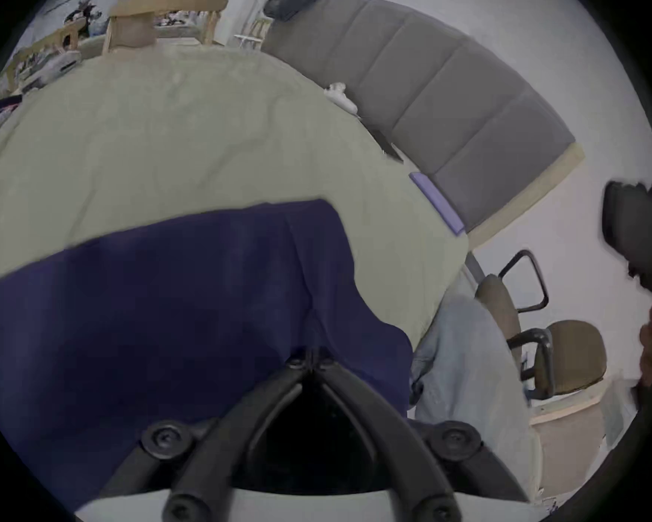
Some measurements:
Compared with the spot at (419,251), the spot at (306,107) is farther from the lens by 94 mm.
Compared with the spot at (200,214), the spot at (362,119) is farther from the lens by 340 mm.
Compared with the spot at (270,178), the spot at (466,199) is farther from the lens by 190 mm.
From the viewpoint of this photo, the spot at (466,116) is 316 mm away.
The spot at (200,214) and the spot at (466,199) are 500 mm apart.
